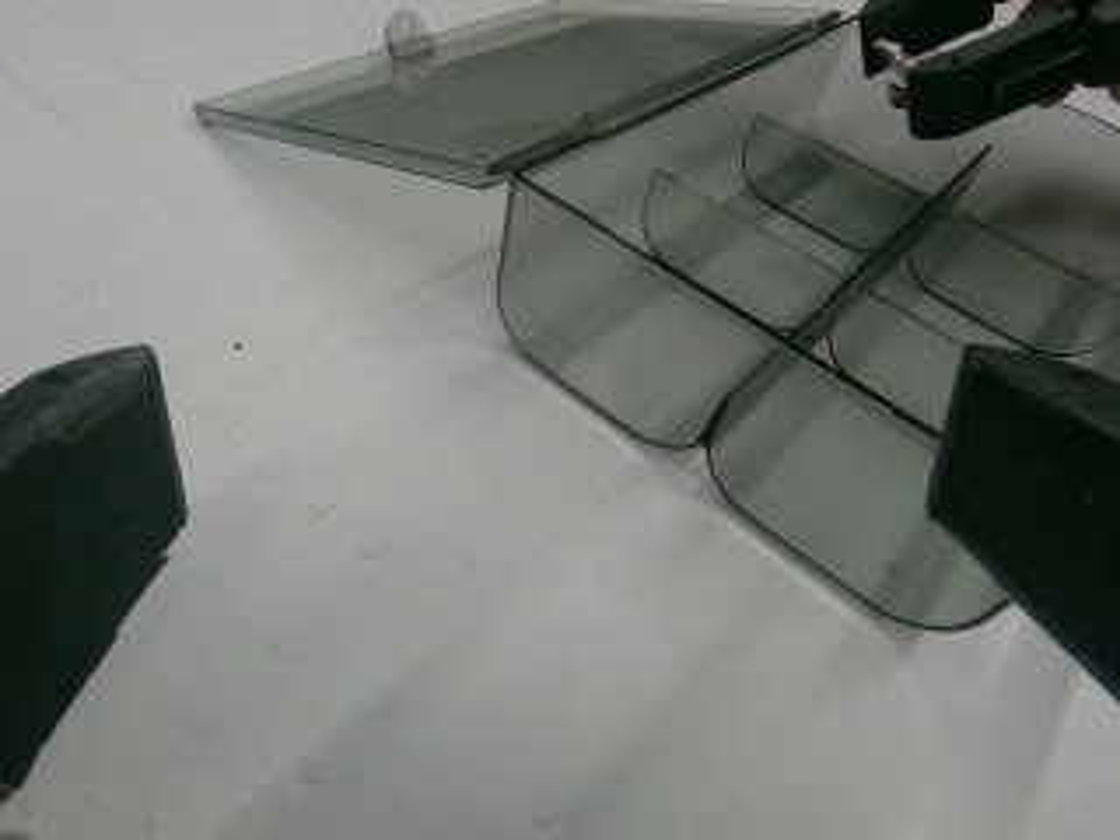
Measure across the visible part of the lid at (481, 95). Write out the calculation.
Physical size: about 15.5 cm
Edge pixels: (197, 114), (721, 80)
Size in pixels = sqrt((721 - 197)^2 + (114 - 80)^2) = 525 px
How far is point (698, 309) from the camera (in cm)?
14.3
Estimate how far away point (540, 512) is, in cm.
15.7
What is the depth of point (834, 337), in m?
0.211
